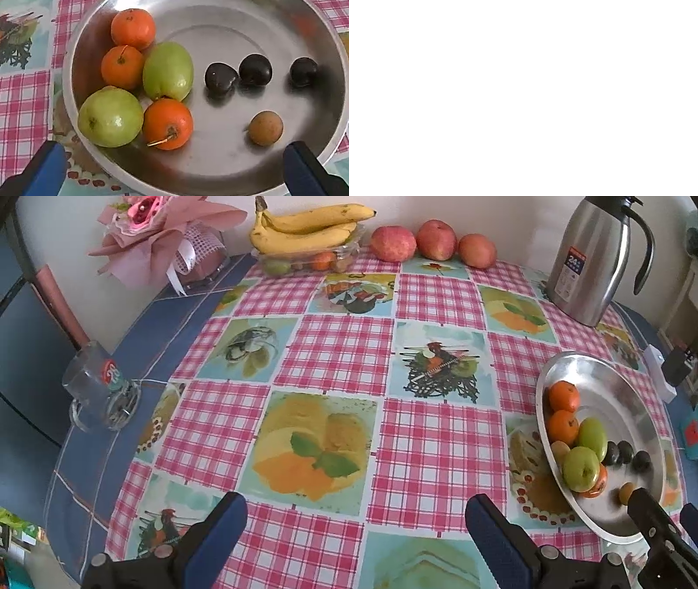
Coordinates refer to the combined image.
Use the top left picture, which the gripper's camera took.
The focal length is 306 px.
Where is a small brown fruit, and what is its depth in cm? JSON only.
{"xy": [266, 127], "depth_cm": 21.5}
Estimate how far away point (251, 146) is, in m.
0.23
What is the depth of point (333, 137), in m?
0.19
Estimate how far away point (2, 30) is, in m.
0.31
